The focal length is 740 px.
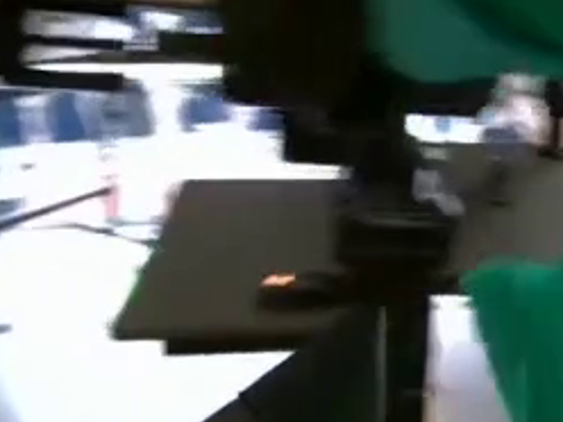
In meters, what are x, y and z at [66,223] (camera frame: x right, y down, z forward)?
(-0.931, 0.057, 3.550)

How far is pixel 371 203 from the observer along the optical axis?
1.845 ft

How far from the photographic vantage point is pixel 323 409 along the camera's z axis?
0.240 ft

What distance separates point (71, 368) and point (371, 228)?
87.17 inches

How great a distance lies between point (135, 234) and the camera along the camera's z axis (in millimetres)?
3576

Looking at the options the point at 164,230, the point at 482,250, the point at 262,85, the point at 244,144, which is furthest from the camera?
the point at 244,144

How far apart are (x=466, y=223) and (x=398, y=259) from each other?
538 millimetres

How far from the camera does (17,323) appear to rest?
2.905 m

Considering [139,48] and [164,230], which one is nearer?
[139,48]

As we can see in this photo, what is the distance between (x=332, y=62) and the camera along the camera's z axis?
0.175 metres

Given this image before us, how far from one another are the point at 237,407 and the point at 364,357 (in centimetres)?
1.8

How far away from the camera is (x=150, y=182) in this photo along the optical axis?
3.582 m

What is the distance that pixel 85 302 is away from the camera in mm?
3024

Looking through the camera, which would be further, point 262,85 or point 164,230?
point 164,230

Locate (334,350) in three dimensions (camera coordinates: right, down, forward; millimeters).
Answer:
(7, 16, 87)

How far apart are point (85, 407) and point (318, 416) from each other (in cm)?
245.1

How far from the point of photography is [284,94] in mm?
180

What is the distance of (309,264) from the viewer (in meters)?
1.132

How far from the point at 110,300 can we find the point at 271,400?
3.025m

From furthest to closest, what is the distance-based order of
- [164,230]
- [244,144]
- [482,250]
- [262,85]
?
[244,144], [164,230], [482,250], [262,85]

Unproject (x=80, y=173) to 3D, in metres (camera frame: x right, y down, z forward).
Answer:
(-0.871, -0.168, 3.538)

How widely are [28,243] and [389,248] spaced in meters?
3.199
